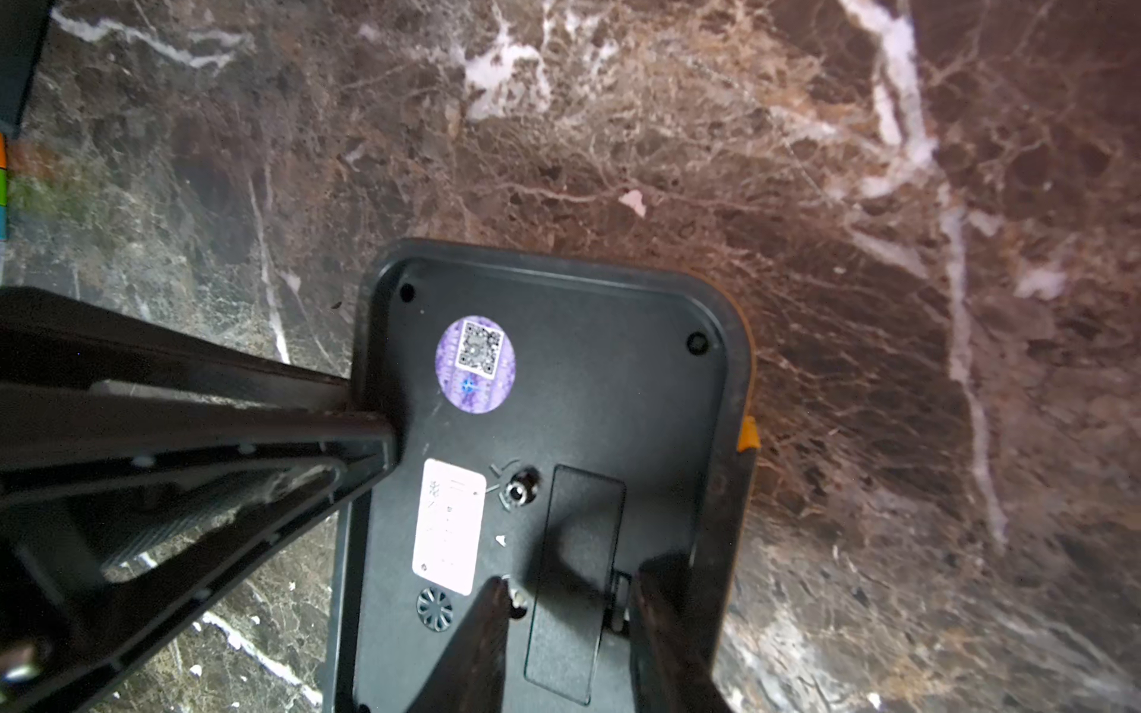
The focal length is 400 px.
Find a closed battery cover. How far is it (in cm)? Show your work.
Location: (574, 555)
Opposite edges: (539, 580), (607, 591)
Span in pixels = √((607 - 539)² + (591 - 580)²) = 69 px
True span ≈ 1.7 cm
Distance from the camera = focal length × true span / span in pixels = 400 × 1.7 / 69 = 9.9 cm
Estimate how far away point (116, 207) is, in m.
0.198
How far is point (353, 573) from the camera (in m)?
0.117
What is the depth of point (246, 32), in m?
0.165
